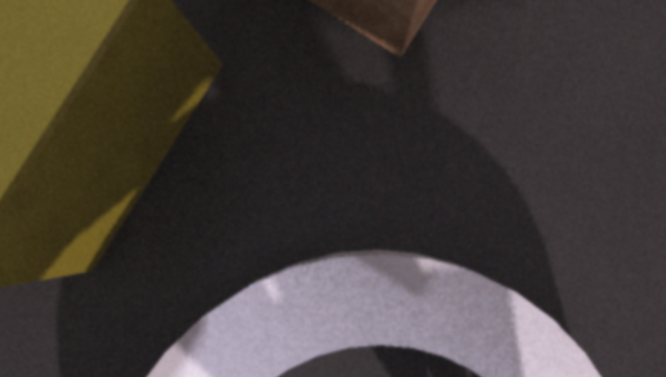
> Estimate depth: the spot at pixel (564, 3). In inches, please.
6.4 inches
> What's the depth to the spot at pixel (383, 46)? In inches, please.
6.3 inches
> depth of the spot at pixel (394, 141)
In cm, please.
16.1 centimeters
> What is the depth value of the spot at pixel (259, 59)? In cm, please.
16.4 centimeters
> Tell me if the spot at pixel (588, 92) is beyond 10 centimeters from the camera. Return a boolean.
true
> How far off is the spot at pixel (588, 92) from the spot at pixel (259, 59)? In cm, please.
8.3 centimeters
